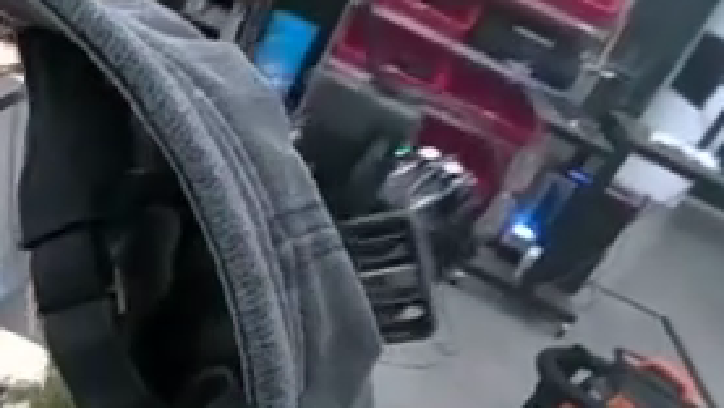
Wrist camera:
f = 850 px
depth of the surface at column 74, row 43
Roughly 0.113 m.
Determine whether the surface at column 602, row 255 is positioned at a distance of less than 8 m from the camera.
yes
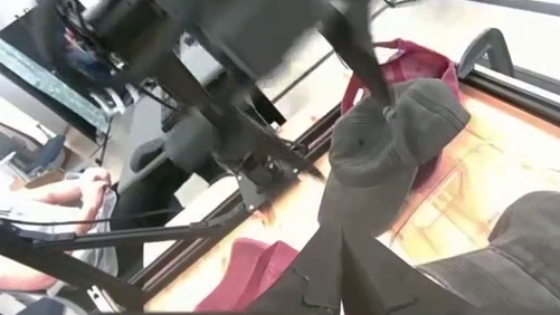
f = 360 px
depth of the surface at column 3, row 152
Roughly 4.189 m.
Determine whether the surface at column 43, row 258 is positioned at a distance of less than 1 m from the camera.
yes
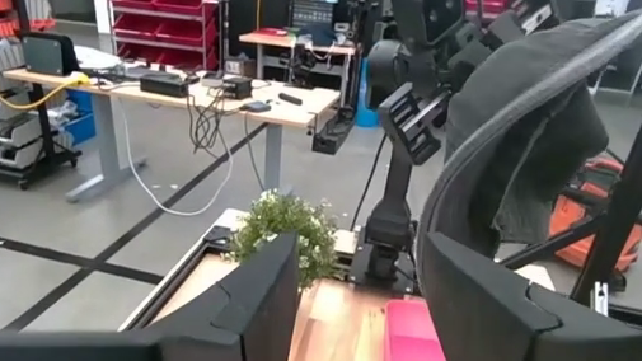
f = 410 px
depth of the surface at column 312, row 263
Roughly 0.621 m.
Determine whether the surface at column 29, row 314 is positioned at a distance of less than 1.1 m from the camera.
no
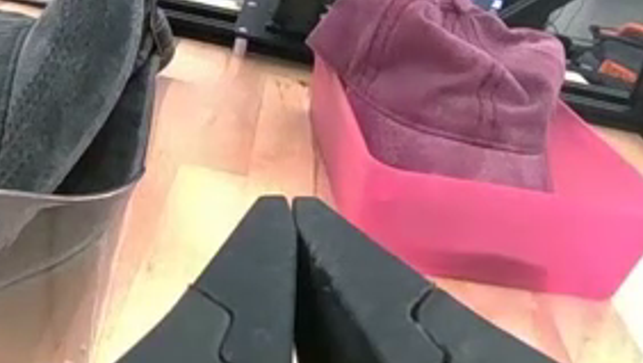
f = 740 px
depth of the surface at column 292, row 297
Roughly 0.077 m.
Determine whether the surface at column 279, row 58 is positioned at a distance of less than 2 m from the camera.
yes
